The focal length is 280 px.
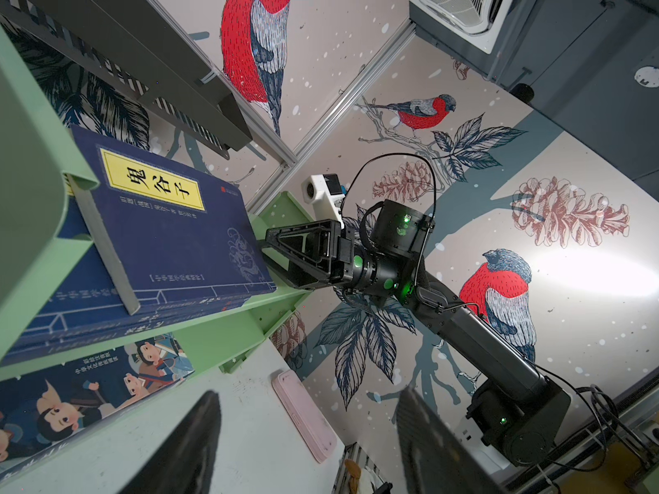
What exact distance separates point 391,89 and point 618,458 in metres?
1.018

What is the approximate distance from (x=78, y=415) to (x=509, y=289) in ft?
2.794

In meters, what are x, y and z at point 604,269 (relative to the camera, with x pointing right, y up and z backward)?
(0.641, -0.048, -0.713)

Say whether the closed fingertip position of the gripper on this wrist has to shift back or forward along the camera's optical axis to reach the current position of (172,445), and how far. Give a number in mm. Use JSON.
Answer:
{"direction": "back", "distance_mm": 26}

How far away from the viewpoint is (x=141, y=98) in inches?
12.49

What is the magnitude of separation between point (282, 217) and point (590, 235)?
73.0cm

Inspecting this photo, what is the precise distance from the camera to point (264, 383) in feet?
2.250

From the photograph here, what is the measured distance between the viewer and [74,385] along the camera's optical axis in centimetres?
22.4

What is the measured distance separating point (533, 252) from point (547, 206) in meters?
0.110

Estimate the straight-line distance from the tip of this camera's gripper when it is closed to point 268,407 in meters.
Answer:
0.633

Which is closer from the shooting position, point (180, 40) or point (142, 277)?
point (142, 277)

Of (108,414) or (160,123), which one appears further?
(160,123)

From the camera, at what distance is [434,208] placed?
75.1 centimetres

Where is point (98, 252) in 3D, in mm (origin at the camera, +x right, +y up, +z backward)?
(-131, -3, -147)

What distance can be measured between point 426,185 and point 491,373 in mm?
517

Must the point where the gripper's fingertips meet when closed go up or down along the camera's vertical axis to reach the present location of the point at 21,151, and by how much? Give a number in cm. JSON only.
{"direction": "up", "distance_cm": 7.9}

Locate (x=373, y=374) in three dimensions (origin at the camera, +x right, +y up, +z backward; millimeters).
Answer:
(122, -344, -827)

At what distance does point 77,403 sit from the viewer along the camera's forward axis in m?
0.218

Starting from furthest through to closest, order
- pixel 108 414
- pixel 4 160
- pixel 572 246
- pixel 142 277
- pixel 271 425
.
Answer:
pixel 572 246 → pixel 271 425 → pixel 108 414 → pixel 142 277 → pixel 4 160

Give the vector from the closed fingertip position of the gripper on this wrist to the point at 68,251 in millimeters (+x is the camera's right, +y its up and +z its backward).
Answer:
(-79, 47, 8)

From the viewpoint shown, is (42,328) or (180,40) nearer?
(42,328)

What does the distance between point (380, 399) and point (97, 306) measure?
0.826 m

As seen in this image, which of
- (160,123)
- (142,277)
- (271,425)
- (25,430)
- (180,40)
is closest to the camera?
(142,277)

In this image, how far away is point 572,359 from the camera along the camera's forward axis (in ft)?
2.385

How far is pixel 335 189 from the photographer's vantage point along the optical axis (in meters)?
0.380

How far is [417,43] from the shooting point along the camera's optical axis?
854 millimetres

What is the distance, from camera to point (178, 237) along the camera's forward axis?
0.680 feet
